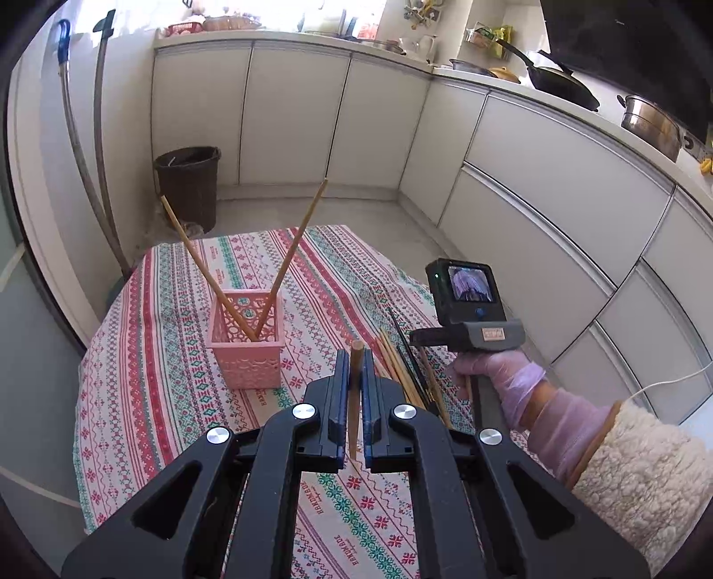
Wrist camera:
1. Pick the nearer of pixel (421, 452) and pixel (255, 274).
Pixel (421, 452).
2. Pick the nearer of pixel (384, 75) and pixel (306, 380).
Pixel (306, 380).
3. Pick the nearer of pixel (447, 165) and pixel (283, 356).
Pixel (283, 356).
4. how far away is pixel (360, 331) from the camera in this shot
41.0 centimetres.
